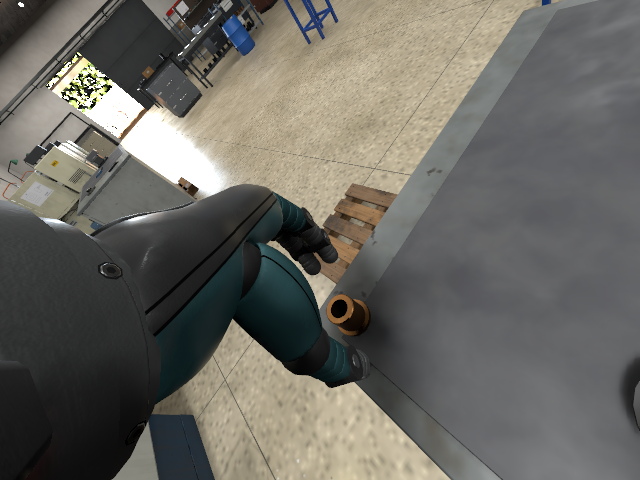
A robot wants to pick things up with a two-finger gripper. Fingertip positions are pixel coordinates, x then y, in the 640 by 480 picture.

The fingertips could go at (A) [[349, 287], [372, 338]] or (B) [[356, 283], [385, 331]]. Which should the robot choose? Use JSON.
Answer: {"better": "A", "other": "slips"}

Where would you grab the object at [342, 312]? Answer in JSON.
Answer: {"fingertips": [[340, 339], [364, 295]]}

